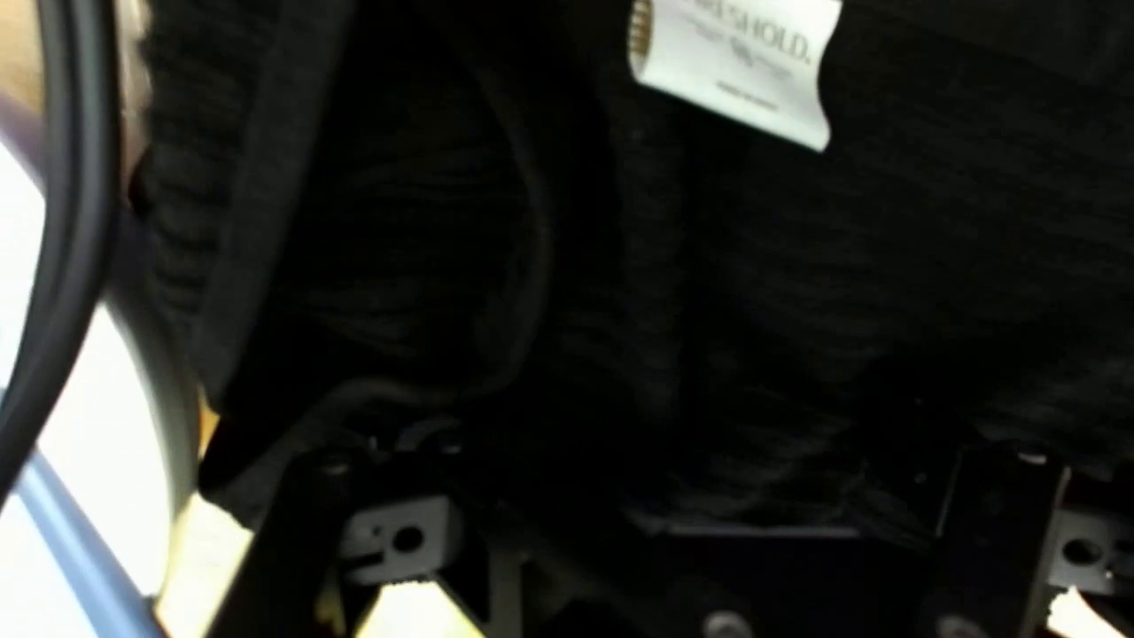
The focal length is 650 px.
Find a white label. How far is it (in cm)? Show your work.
Position in the image: (745, 75)
Opposite edges: (627, 57), (818, 75)
Apparent span = sqrt((818 - 627)^2 + (75 - 57)^2) = 192 px
Physical span: about 3.6 cm
Distance from the camera = focal length * physical span / apparent span = 650 * 3.6 / 192 = 12.2 cm
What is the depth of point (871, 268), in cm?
13.4
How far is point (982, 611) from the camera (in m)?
0.072
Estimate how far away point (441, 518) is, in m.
0.114
